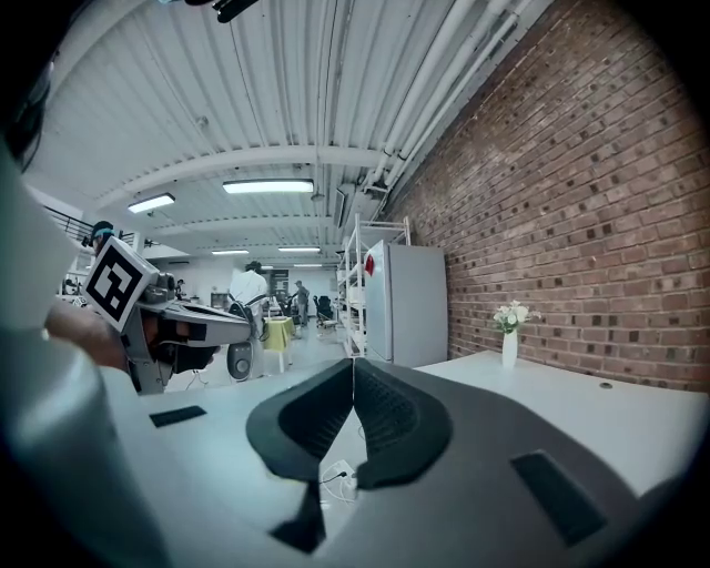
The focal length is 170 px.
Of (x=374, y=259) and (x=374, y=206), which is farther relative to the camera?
(x=374, y=206)

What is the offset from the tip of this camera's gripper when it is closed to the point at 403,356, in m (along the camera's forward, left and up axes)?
(1.032, -0.356, -0.501)

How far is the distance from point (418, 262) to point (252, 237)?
462.6cm

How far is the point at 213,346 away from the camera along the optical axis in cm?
16.3

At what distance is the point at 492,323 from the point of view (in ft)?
2.935

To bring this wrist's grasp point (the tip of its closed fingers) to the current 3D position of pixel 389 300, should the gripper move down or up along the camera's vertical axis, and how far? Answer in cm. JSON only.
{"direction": "down", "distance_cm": 8.2}

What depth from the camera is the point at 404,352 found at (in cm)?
114.3

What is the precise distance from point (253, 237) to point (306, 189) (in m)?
3.128

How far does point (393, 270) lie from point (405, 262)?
119 millimetres

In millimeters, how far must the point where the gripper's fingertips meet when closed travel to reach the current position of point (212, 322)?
157

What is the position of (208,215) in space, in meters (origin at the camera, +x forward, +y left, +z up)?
(3.059, 3.453, 1.523)

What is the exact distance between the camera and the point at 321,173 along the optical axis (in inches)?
89.16

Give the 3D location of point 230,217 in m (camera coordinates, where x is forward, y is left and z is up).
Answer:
(3.327, 2.968, 1.489)

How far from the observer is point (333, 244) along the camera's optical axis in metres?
4.676

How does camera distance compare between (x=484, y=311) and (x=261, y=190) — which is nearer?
(x=484, y=311)

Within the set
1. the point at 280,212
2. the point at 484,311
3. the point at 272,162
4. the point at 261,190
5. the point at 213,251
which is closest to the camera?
the point at 484,311

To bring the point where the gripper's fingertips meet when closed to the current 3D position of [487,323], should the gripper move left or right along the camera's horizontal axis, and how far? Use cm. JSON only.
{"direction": "right", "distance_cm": 88.2}

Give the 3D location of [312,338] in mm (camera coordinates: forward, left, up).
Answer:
(4380, 1171, -1593)

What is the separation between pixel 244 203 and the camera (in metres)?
2.902

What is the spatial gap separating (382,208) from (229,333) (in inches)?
109.32

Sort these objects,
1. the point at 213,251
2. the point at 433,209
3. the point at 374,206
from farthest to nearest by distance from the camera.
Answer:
the point at 213,251, the point at 374,206, the point at 433,209

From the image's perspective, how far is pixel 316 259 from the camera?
4.654 meters

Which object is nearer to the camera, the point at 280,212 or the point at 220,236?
the point at 280,212

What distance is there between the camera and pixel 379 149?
1855 millimetres

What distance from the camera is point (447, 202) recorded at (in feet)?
4.177

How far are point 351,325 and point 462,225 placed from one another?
1.884 m

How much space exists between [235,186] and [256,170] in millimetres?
506
